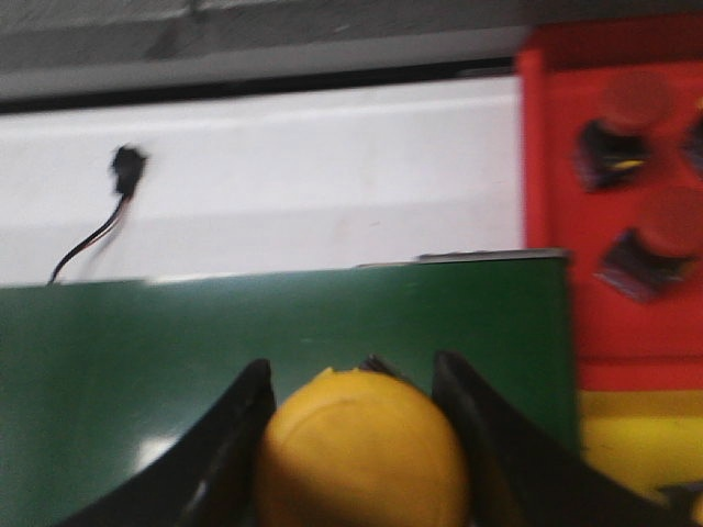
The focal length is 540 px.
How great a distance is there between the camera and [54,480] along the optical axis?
0.28 m

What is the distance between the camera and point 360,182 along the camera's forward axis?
0.39 meters

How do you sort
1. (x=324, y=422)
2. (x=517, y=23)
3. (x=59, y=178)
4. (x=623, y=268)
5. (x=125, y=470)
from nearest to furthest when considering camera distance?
(x=324, y=422) → (x=125, y=470) → (x=623, y=268) → (x=517, y=23) → (x=59, y=178)

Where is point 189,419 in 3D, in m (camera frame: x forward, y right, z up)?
(0.278, -0.081, -0.086)

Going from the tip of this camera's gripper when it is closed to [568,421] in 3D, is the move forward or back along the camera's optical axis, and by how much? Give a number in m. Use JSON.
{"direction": "forward", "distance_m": 0.130}

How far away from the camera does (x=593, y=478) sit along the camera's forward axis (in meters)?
0.07

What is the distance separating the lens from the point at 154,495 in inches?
2.65

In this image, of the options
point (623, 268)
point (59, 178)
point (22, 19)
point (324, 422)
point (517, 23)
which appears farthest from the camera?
point (59, 178)

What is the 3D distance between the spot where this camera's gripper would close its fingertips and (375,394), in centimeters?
2.7

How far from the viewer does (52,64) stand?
404 mm

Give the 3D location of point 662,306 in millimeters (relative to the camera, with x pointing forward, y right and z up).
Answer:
(317, 183, -33)

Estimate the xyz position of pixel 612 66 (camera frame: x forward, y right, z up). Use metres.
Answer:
(0.385, 0.186, 0.130)

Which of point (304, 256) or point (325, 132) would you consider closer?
point (304, 256)

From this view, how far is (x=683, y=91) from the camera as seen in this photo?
0.37m

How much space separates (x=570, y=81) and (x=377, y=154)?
14.6cm

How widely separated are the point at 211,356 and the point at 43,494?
10.7cm

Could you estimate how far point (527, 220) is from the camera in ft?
1.07

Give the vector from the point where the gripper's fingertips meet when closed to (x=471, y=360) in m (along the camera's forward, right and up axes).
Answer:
(0.146, 0.057, -0.021)

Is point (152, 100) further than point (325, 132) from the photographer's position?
Yes

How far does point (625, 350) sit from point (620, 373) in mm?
36

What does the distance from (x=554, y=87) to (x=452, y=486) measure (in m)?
0.36

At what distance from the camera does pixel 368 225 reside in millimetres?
376

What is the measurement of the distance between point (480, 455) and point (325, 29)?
1.080ft

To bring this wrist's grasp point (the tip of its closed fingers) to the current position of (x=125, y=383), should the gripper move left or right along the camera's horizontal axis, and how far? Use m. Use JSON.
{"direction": "left", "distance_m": 0.122}

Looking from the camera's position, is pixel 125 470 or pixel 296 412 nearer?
pixel 296 412

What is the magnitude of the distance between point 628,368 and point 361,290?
0.471 ft

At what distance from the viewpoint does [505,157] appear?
378 millimetres
